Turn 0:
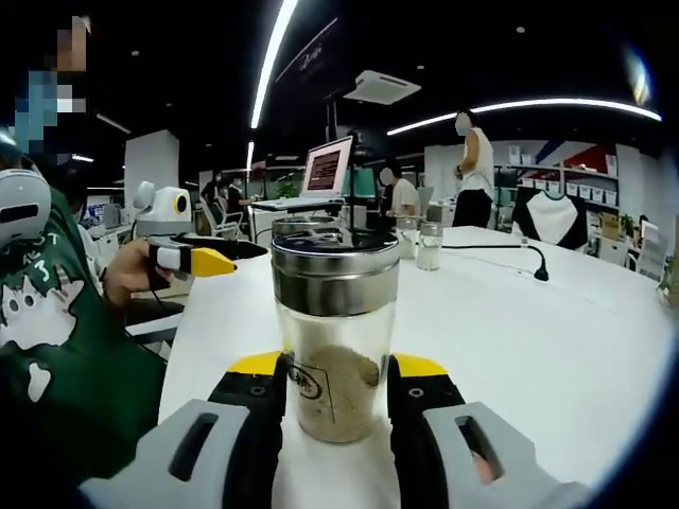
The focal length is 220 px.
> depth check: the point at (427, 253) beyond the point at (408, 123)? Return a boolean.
false
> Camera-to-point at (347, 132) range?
1.86 m
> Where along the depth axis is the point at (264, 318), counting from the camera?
0.25 m
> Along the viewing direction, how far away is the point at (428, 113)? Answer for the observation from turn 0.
3.49 m
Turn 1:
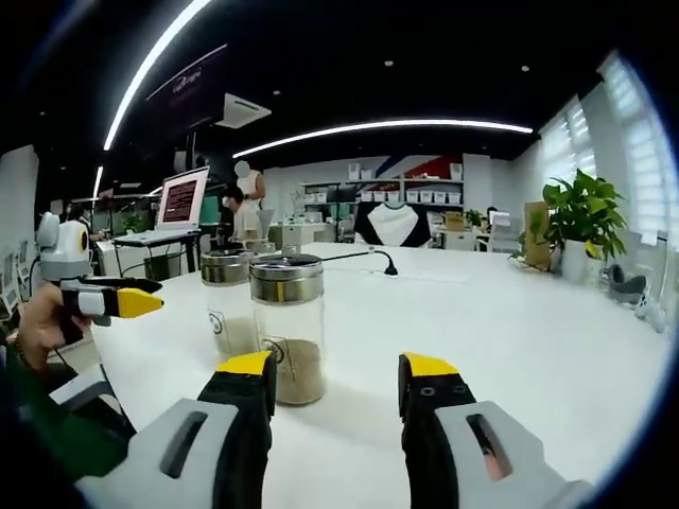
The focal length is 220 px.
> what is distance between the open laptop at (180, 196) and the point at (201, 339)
0.74 m
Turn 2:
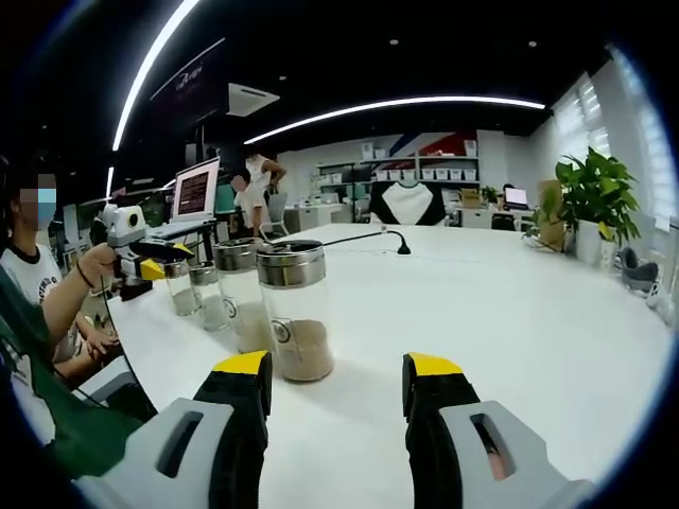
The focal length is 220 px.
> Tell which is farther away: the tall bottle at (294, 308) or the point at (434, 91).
the point at (434, 91)
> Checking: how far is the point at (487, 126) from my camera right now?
3.50 m
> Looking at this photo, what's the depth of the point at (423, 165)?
4.46 m
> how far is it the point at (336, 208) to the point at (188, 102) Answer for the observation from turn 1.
3.56 m
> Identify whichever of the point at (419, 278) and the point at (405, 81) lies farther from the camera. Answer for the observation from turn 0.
the point at (405, 81)
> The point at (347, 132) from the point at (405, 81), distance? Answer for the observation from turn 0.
1.44 m
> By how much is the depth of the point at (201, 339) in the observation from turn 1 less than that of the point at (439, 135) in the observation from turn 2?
3.93 m
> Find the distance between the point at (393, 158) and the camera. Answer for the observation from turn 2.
4.73 m
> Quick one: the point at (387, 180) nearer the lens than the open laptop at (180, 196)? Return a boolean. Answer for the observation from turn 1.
false
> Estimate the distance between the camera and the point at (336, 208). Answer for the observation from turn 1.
4.06 m
